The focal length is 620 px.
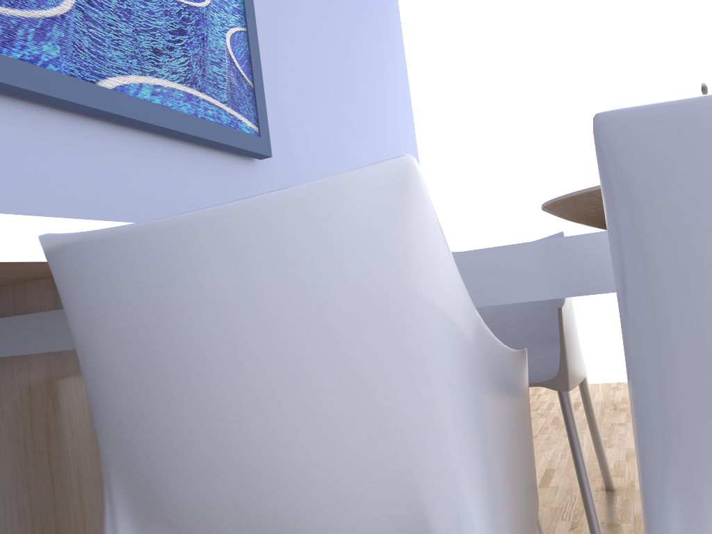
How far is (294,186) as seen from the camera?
19.5 inches

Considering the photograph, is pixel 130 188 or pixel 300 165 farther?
pixel 300 165

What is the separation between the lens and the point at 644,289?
0.44 metres

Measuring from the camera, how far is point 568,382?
4.99ft

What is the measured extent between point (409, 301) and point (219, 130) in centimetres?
153

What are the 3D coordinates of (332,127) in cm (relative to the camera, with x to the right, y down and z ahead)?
(-11, -64, 282)

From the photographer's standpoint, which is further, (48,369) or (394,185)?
(48,369)

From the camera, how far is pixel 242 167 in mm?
2112

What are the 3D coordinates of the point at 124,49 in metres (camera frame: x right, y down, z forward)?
(-0.59, -0.55, 1.57)

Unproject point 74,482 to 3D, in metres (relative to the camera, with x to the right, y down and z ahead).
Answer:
(-0.49, 0.38, 1.08)

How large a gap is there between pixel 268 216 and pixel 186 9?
1574 mm

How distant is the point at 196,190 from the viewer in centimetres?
187

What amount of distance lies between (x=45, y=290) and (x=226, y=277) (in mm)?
736

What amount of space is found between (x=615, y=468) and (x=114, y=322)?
1923 mm

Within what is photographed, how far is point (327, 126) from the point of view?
2.77 meters

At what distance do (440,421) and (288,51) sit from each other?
2.27 meters

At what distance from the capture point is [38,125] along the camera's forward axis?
1.39m

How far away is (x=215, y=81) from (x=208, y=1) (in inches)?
10.2

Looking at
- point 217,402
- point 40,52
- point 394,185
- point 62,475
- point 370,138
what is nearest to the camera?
point 394,185

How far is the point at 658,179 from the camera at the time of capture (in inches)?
16.4

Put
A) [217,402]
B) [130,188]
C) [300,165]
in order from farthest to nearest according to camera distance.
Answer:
[300,165] → [130,188] → [217,402]

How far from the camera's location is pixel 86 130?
151cm

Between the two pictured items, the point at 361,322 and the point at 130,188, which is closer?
the point at 361,322
